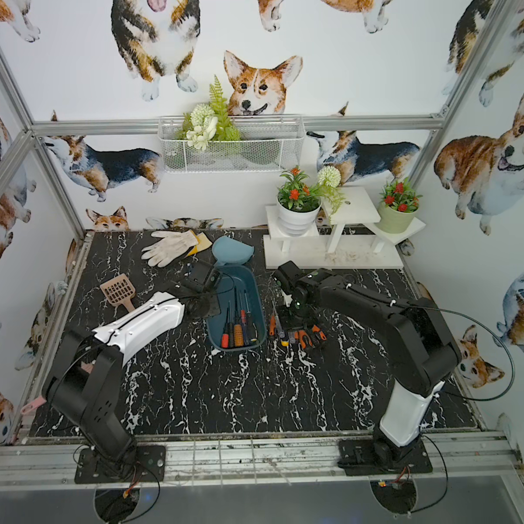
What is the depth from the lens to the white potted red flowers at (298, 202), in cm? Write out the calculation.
Opposite edges: (298, 167), (298, 236)
Real size ≈ 20.3 cm
Size in the image = 236 - 167 = 69 px
Focal length ≈ 330 px
Depth = focal length × real size / size in the image = 330 × 20.3 / 69 = 97.1 cm
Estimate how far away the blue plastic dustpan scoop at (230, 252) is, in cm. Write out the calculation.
Opposite edges: (211, 245), (248, 260)
Real size ≈ 14.4 cm
Size in the image = √((248 - 211)² + (260 - 245)²) = 40 px
Depth = focal length × real size / size in the image = 330 × 14.4 / 40 = 118.8 cm
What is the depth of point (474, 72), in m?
0.83
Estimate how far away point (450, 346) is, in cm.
51.4
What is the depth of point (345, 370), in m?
0.90
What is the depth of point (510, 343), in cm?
77.2
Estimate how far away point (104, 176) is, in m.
1.09
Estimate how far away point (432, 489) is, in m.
0.72
